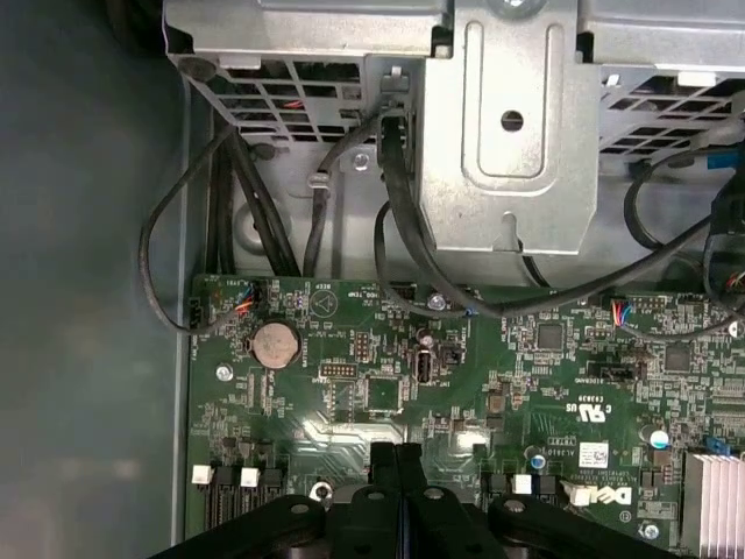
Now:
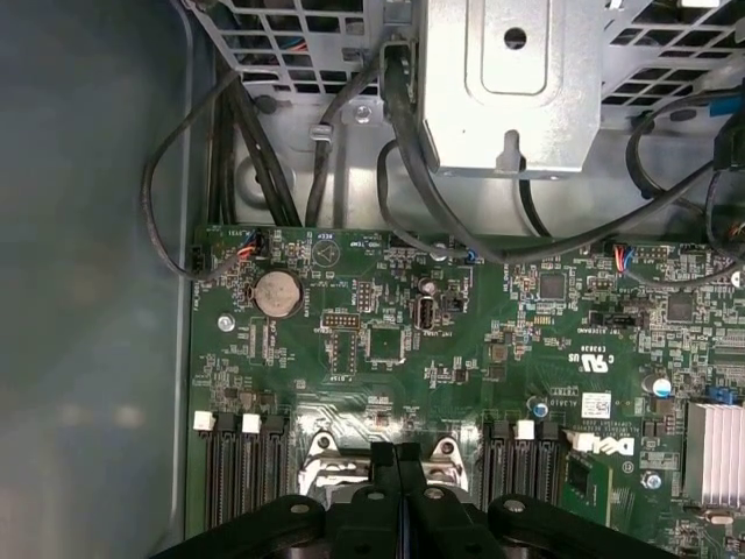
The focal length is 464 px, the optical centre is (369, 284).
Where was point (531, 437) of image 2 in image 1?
[528, 491]
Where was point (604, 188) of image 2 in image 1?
[602, 235]
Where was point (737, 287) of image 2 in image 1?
[734, 337]
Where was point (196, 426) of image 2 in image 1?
[194, 480]
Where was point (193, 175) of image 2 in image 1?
[191, 225]
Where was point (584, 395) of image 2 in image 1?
[582, 445]
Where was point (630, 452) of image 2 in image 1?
[627, 501]
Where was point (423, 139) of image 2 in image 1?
[419, 216]
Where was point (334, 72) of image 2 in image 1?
[332, 127]
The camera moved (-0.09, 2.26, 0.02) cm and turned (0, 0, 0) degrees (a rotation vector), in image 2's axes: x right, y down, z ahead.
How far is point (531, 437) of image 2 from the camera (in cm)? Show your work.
Match in image 1: (528, 491)
Lens distortion: small
Without the rotation = (528, 491) rotated by (0, 0, 0) degrees = (528, 491)
Parallax in y = 491 - 437 = 54 px
Pixels from centre = 491 - 284 = 207 px
Depth = (focal length · move down - pixels from centre · move ahead) / parallax = (464 · 2.26 - 207 · 0.02) / 54 = (1048.64 - 4.14) / 54 = 1044.5 / 54 = 19.3 cm
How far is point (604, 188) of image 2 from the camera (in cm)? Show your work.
Match in image 1: (602, 235)
Lens distortion: small
Without the rotation = (602, 235) rotated by (0, 0, 0) degrees = (602, 235)
Parallax in y = 235 - 188 = 47 px
Pixels from centre = 235 - 284 = -49 px
Depth = (focal length · move down - pixels from centre · move ahead) / parallax = (464 · 2.26 - (-49) · 0.02) / 47 = (1048.64 - (-0.98)) / 47 = 1049.62 / 47 = 22.3 cm
